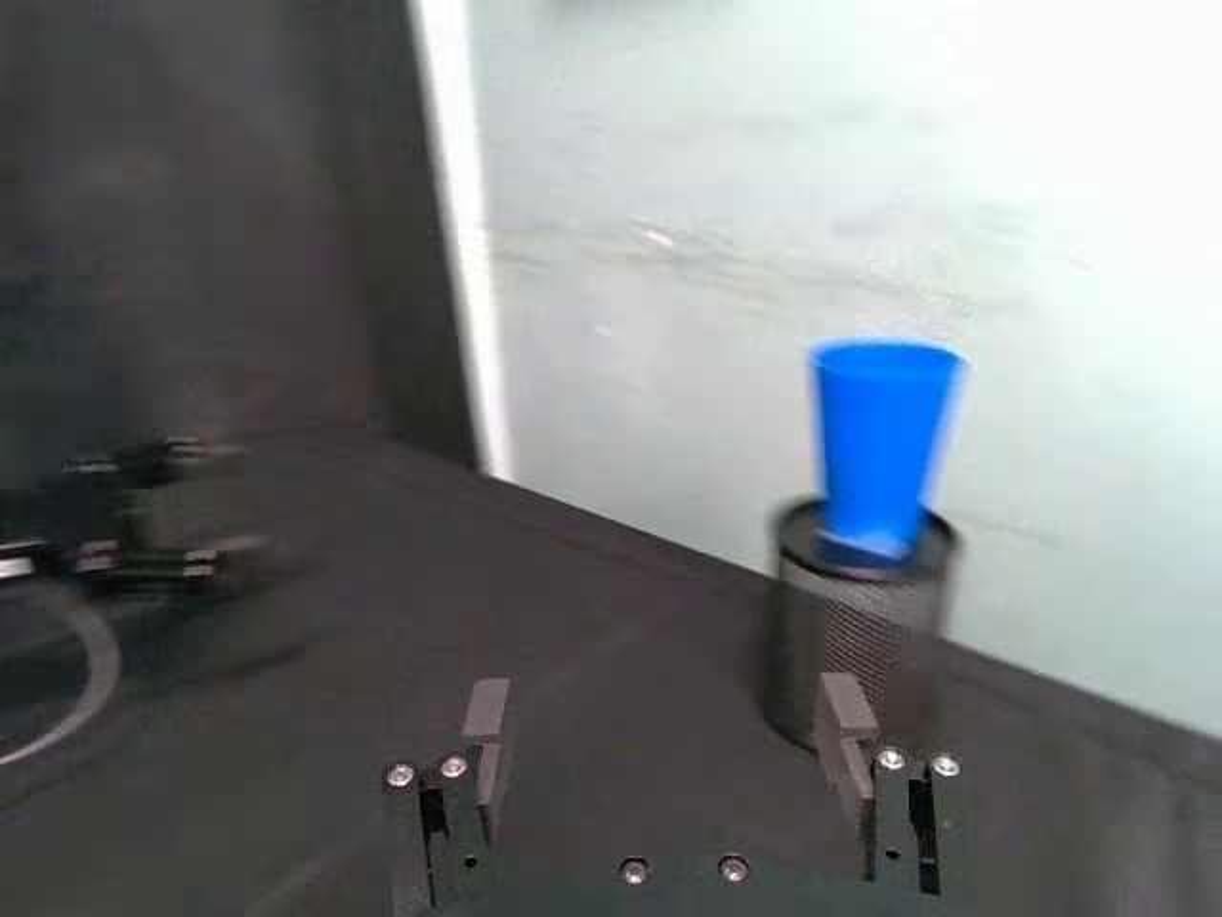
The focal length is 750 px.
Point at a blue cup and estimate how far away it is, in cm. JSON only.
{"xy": [884, 390], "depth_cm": 30.5}
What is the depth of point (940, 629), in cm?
33.2
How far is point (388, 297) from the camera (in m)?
0.93
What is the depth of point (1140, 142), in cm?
50.3
